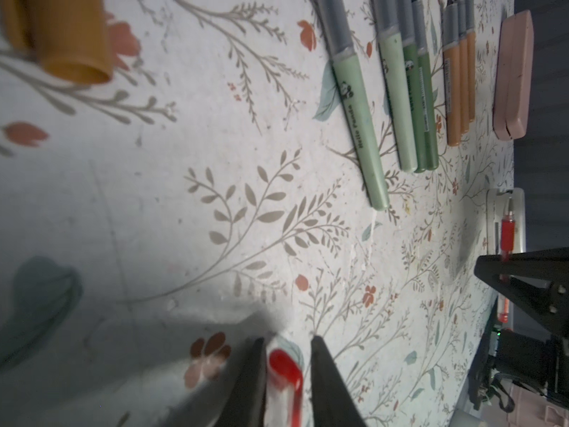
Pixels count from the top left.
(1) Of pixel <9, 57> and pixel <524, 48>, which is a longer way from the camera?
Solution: Pixel <524, 48>.
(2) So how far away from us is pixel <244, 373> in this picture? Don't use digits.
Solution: Seventy-five millimetres.
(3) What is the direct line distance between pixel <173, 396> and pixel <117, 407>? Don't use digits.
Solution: Fifteen millimetres.
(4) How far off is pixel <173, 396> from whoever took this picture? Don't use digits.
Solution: Seventy-five millimetres.
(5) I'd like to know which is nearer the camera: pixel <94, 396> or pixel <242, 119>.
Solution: Pixel <94, 396>.
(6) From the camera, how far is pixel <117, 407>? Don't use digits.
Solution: Sixty-six millimetres.
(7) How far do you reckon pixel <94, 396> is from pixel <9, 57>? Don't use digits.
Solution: Seventy-seven millimetres.
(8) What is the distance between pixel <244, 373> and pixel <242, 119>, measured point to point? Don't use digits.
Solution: Seventy-nine millimetres.
